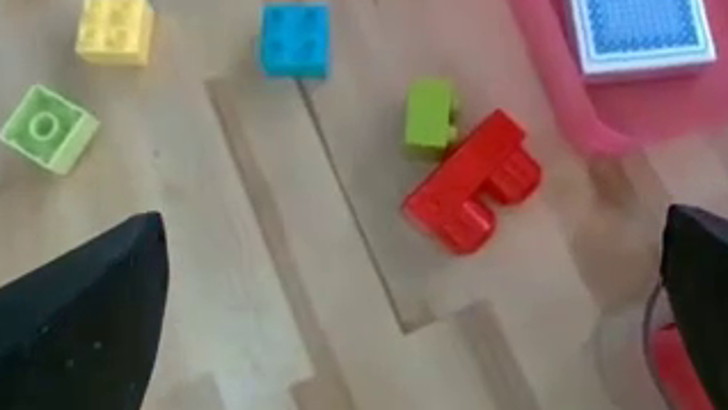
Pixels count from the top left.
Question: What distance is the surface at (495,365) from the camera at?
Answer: It's 0.350 meters away.

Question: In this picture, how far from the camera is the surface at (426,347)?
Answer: Somewhere near 0.352 meters.

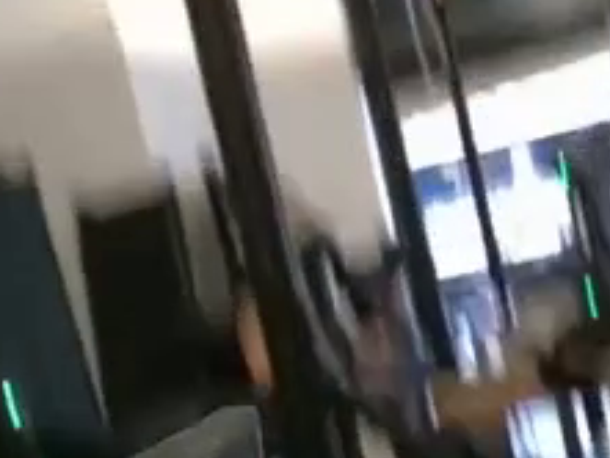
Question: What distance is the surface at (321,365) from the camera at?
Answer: It's 0.774 meters away.

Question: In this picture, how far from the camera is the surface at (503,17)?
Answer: Somewhere near 4.260 meters.

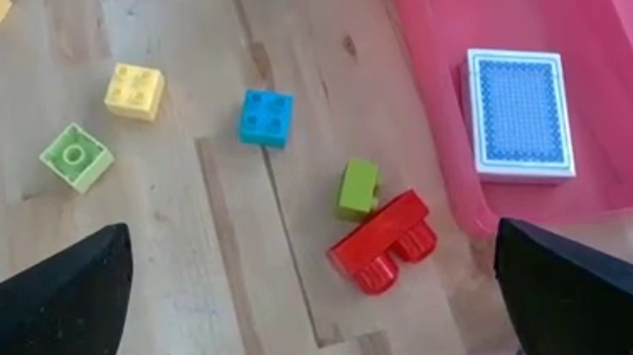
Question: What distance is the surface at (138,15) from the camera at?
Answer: It's 0.401 meters away.

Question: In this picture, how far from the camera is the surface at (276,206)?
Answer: Somewhere near 0.366 meters.

